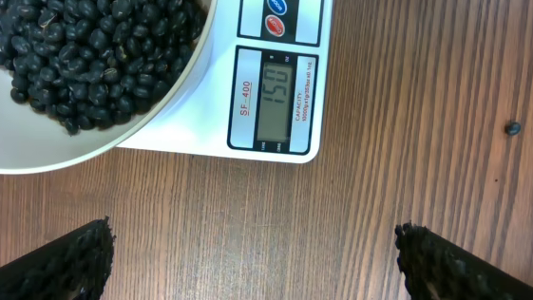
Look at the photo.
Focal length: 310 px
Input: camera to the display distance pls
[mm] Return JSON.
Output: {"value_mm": 204}
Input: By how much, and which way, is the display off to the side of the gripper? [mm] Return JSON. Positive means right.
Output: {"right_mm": 7}
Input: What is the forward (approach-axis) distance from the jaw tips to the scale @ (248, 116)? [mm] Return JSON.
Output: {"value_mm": 115}
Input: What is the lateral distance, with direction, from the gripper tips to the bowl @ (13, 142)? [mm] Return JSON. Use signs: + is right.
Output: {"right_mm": -122}
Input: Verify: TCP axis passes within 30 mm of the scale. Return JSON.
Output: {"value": true}
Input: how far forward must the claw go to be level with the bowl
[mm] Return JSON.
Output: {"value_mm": 60}
